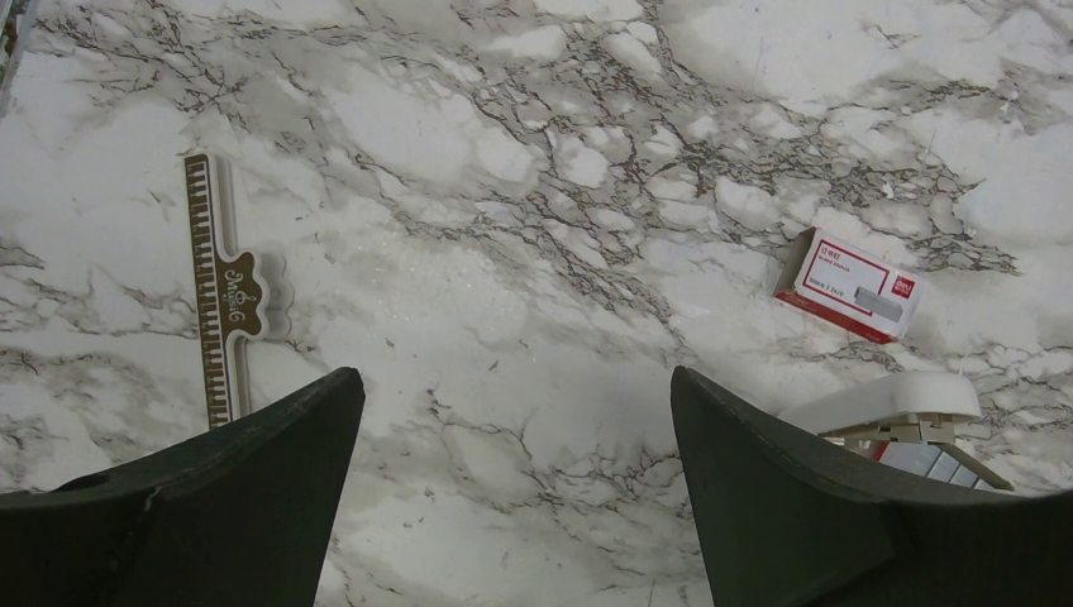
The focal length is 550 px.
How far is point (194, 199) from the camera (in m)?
0.275
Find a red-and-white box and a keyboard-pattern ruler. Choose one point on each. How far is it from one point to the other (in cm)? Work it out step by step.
Red-and-white box: pixel (839, 283), depth: about 28.7 cm
Keyboard-pattern ruler: pixel (229, 281), depth: about 26.7 cm
Gap across the image: about 31.0 cm
Depth gap = 28.7 - 26.7 = 2.0 cm
Total distance = sqrt(gap across the image^2 + depth gap^2) = sqrt(31.0^2 + 2.0^2) = 31.1 cm
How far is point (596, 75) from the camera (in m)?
0.295
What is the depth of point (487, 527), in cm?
29.0
